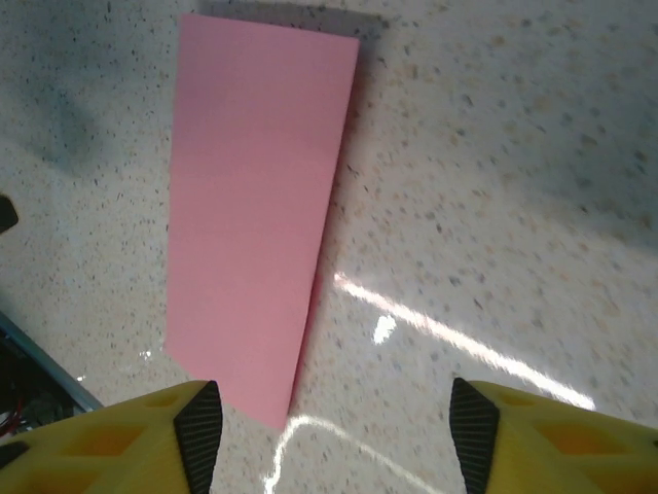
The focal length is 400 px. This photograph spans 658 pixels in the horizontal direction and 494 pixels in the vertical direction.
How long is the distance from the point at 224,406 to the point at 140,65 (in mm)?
204

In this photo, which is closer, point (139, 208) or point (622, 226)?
point (622, 226)

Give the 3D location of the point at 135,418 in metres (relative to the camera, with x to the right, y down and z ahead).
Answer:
(-0.035, 0.030, 0.072)

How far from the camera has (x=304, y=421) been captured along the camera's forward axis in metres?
0.215

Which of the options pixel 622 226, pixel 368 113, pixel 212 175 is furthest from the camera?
pixel 212 175

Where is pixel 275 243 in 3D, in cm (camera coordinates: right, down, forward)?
(-2.7, -0.4, 19.7)

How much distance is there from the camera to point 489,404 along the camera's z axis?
0.075 meters

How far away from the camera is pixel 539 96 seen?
0.126 meters

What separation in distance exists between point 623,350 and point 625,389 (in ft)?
0.046

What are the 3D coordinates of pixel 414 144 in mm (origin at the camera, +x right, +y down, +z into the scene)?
(32, -40, 150)

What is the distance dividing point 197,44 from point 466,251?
0.518 feet

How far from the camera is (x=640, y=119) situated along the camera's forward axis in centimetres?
11.5

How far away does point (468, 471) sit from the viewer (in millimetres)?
84

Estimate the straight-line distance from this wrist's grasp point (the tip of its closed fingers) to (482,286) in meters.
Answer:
0.082

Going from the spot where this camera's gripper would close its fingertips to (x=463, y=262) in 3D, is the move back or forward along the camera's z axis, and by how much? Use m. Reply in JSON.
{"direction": "forward", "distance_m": 0.058}

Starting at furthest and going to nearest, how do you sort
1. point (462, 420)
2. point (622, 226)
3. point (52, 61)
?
point (52, 61), point (622, 226), point (462, 420)

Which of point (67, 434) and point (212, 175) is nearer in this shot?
point (67, 434)

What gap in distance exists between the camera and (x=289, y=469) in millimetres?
231

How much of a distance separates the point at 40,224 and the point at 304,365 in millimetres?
262

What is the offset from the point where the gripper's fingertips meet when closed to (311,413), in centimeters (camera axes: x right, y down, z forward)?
(-1.2, 5.1, 11.8)

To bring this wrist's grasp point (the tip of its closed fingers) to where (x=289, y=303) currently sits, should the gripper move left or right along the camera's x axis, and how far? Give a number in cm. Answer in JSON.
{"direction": "left", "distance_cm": 2.2}

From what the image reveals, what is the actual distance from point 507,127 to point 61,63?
0.274 metres

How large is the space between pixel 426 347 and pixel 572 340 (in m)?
0.054

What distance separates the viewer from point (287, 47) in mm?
168

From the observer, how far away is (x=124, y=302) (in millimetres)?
281

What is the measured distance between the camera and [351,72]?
6.16 inches

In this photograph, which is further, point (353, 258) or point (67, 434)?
point (353, 258)
